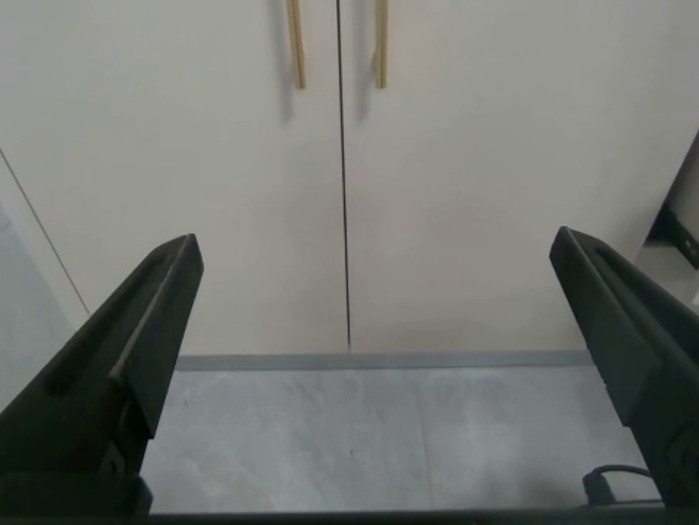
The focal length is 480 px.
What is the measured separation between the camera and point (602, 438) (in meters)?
0.783

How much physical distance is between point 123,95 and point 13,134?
0.486ft

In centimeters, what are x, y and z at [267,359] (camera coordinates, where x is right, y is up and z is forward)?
(-15.6, -18.2, 87.5)

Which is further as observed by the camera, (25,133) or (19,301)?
(19,301)

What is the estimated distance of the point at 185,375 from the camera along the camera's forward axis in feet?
2.898

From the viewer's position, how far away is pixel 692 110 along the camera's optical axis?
525 millimetres

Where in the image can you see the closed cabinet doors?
[171, 146]

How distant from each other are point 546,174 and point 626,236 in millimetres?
165

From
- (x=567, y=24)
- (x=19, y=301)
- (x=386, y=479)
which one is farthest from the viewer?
(x=386, y=479)

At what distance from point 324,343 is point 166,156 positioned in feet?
1.254

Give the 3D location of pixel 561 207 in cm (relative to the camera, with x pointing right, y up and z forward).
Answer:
(27.1, 7.0, 60.7)

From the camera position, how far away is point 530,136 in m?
0.545

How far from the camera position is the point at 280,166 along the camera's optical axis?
0.567m

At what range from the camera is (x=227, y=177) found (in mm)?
574

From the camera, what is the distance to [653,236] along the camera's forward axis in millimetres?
649

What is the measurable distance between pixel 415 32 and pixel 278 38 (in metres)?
0.138

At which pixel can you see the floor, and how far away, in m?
(315, 436), 0.793 m

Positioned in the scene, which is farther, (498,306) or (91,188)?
(498,306)

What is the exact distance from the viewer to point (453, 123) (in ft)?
1.752
